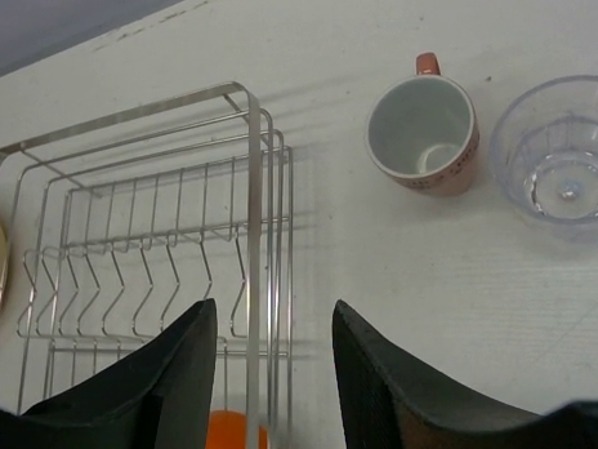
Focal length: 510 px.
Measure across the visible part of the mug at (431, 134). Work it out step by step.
Real size: about 7.0 cm
Endpoints: (385, 92), (464, 164)
Apparent size = sqrt((464 - 385)^2 + (164 - 92)^2) = 107 px
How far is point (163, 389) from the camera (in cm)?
8.2
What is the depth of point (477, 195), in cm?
37.2
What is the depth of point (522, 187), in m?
0.357
